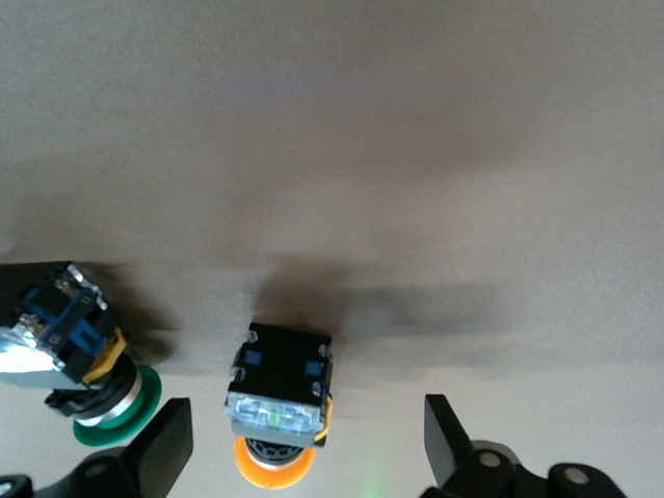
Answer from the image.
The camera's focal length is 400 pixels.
- How much distance separates the camera from the surface at <422, 83> (centimeters)? Roughly is fine. Just the number.
= 8
- How much distance separates the camera from the surface at <126, 183> (centimeters)? Roughly is fine. Just the number.
= 11
- How much distance separates the camera from the surface at <401, 336> (centimeters)? Roughly is fine. Just the number.
= 15
